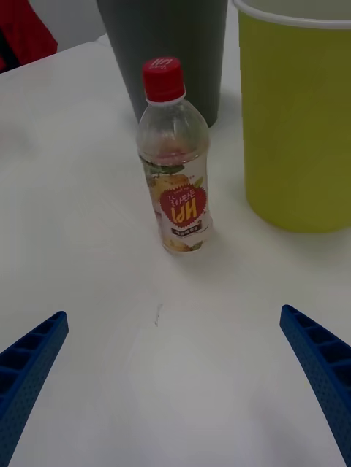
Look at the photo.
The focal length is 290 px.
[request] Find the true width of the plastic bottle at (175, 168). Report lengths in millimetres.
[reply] 62
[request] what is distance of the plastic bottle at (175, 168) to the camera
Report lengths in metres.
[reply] 0.25
